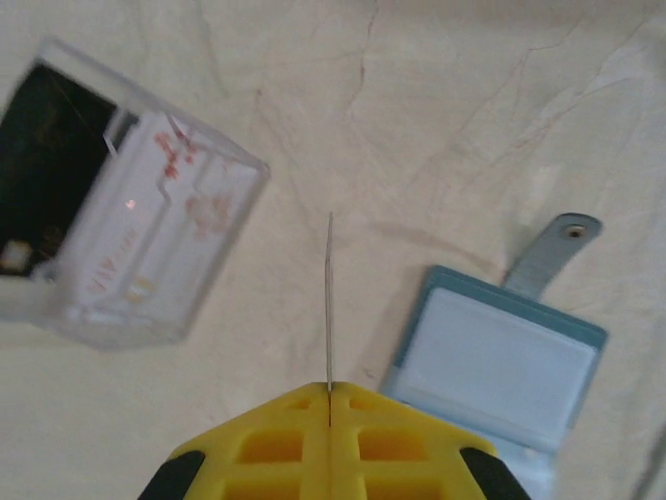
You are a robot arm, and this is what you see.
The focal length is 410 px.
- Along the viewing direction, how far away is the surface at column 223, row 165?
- 18.8 cm.
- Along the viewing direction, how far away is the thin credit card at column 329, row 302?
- 21.7 cm.
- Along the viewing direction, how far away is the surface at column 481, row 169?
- 21.6 cm.
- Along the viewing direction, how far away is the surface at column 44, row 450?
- 21.6 cm.
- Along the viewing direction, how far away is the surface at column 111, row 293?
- 17.5 cm.
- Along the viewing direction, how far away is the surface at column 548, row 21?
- 21.2 cm.
